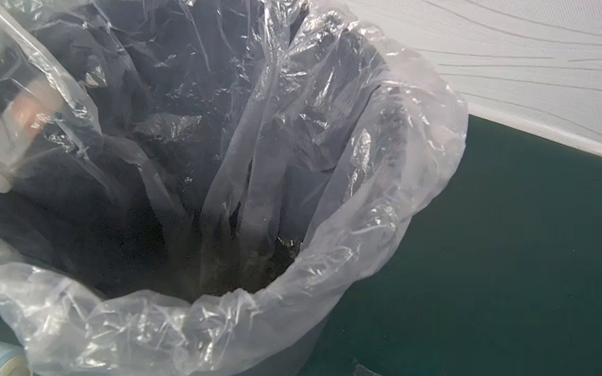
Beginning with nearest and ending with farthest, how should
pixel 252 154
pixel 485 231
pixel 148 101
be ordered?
pixel 148 101, pixel 252 154, pixel 485 231

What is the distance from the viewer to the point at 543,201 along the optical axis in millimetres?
536

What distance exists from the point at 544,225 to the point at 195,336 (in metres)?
0.54

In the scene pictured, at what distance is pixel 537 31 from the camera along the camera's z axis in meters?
0.55

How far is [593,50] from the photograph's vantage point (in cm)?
54.0

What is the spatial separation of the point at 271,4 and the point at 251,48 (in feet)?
0.10

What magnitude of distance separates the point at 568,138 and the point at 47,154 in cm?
72.0

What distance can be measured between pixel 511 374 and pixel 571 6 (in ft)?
1.49

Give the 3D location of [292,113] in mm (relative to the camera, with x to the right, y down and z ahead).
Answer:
(-7, -49, 269)

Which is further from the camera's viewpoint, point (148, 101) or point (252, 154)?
point (252, 154)

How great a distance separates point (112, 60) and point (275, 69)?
10.9 centimetres

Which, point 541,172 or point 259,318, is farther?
point 541,172

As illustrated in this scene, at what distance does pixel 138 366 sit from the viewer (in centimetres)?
11.4

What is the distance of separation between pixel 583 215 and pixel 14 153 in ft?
2.14

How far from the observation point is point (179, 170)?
0.31m

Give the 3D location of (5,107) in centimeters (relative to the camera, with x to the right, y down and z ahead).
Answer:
(-15.6, -3.8, 18.4)

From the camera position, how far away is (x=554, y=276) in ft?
1.52

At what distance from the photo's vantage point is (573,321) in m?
0.43

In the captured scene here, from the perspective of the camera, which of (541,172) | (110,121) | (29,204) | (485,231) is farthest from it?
(541,172)

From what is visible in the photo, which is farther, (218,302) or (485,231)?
(485,231)

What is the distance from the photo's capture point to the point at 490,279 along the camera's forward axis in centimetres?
45.4

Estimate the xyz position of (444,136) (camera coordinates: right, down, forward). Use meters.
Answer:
(0.067, -0.022, 0.176)

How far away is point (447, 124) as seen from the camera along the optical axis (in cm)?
18.1
